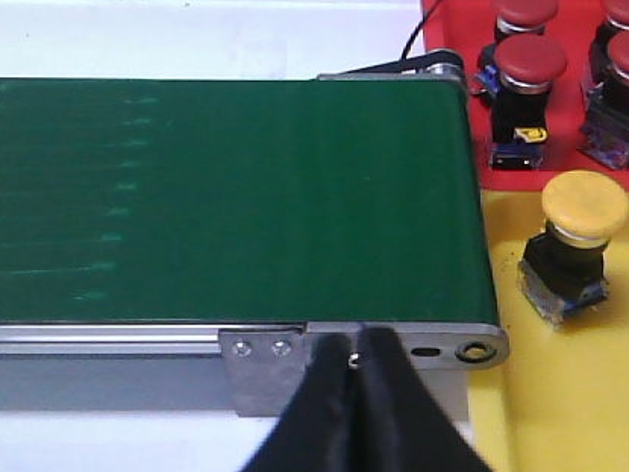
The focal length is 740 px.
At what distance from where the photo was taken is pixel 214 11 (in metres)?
0.552

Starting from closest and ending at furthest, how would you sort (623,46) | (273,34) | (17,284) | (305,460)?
(305,460), (17,284), (623,46), (273,34)

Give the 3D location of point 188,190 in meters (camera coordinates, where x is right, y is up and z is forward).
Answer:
(-0.057, 0.021, 0.342)

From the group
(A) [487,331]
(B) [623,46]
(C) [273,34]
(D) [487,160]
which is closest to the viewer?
(A) [487,331]

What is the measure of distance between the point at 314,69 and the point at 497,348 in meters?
0.274

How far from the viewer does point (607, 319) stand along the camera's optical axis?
369mm

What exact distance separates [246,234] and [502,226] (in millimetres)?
149

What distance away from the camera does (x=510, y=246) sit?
0.401 m

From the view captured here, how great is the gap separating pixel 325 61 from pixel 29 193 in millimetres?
238

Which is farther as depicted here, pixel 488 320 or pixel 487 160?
pixel 487 160

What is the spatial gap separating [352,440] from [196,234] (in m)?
0.247

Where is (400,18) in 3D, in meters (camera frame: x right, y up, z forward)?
(0.064, 0.160, 0.542)

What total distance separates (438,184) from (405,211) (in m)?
0.023

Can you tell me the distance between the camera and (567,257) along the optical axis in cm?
33.4

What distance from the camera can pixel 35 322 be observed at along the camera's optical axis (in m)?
0.301

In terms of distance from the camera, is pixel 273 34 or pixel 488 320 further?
pixel 273 34

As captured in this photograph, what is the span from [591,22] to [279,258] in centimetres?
34.4

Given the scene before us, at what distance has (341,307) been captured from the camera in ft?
0.982

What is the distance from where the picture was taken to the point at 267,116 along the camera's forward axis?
371 millimetres

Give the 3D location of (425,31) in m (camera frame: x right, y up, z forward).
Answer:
(0.072, 0.134, 0.478)

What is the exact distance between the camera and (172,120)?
0.371 meters

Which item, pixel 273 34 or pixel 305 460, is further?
pixel 273 34

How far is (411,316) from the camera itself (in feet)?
0.969
